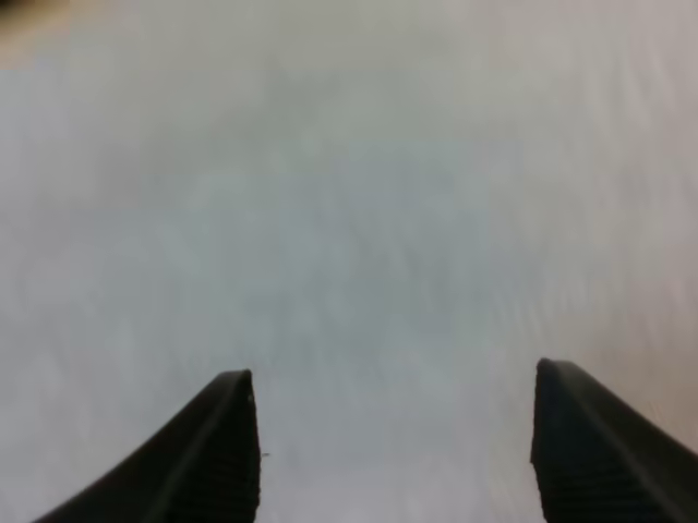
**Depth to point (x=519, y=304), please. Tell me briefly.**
Point (x=519, y=304) lies at roughly 36.6 cm from the camera.

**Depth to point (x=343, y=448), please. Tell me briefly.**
Point (x=343, y=448) lies at roughly 37.2 cm from the camera.

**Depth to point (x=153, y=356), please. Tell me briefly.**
Point (x=153, y=356) lies at roughly 43.3 cm from the camera.

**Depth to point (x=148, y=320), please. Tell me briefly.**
Point (x=148, y=320) lies at roughly 44.4 cm from the camera.

